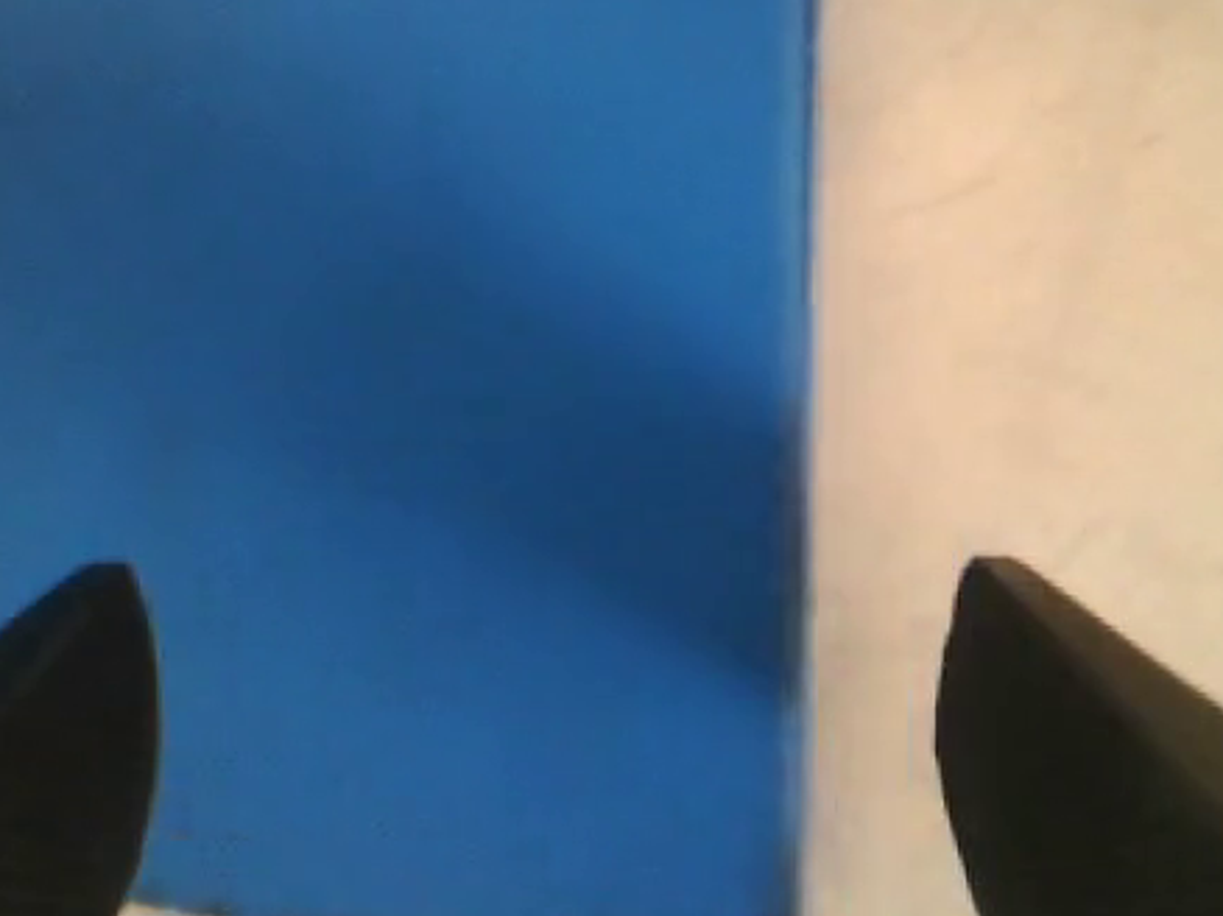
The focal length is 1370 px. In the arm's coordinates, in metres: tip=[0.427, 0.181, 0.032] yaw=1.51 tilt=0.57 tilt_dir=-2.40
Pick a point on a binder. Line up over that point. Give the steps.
Binder: pixel (216, 238)
Going straight down, the gripper lands at: (656, 597)
Error right in the image ≈ -0.062 m
Error up in the image ≈ 0.039 m
Image right, in the arm's axes = (cos(yaw), sin(yaw)) = (cos(1.51), sin(1.51)) = (0.061, 0.998)
Image up, in the arm's axes = (-sin(yaw), cos(yaw)) = (-0.998, 0.061)
Move = error right × image right + error up × image up = -0.062 × (0.061, 0.998) + 0.039 × (-0.998, 0.061) = (-0.043, -0.059) m
Target = tip + move = (0.427, 0.181) + (-0.043, -0.059) = (0.384, 0.122) m
Distance to move = √((-0.043)² + (-0.059)²) = 0.073 m
Lined up before the move (within 0.02 m)? 0.073 ≥ 0.02, so no
